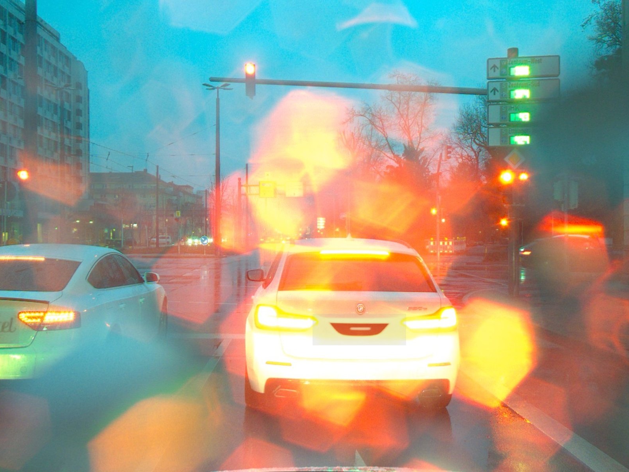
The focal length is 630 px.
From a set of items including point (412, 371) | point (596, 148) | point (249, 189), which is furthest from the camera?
point (249, 189)

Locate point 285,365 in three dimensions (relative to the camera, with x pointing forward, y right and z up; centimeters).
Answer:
(456, -21, -89)

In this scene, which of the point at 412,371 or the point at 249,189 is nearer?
the point at 412,371

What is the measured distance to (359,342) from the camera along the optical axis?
4847 mm

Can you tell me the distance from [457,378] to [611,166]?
1293 cm

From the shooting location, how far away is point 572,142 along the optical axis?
16.1 meters

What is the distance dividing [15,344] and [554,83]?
14.7 metres

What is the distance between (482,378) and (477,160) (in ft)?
41.0

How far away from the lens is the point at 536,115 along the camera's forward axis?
16.2 metres

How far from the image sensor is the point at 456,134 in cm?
1664

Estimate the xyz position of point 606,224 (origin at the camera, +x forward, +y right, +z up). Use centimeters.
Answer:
(1583, 727, 27)

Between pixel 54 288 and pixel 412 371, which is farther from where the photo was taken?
pixel 54 288

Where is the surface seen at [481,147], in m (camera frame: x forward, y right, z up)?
(16.59, 4.36, 2.21)

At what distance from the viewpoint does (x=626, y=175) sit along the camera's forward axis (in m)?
15.7

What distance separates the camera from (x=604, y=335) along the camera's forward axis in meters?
9.47

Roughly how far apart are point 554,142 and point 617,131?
1.46 metres

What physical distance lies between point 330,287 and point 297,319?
345mm

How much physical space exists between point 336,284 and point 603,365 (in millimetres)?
4652

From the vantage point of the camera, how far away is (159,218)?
48209 mm

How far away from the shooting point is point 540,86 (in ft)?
53.1

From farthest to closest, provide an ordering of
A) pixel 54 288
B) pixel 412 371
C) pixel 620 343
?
1. pixel 620 343
2. pixel 54 288
3. pixel 412 371

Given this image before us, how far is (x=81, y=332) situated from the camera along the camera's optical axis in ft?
17.2
